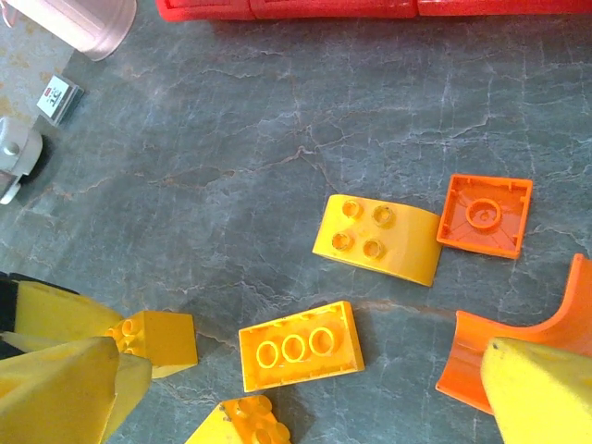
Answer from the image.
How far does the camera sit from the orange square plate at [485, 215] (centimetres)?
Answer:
15.4
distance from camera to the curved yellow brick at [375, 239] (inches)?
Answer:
6.5
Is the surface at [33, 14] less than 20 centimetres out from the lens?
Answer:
No.
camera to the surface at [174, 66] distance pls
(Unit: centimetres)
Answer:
33.9
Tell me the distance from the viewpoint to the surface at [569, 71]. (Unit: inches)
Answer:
6.4
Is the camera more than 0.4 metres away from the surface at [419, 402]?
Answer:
No.
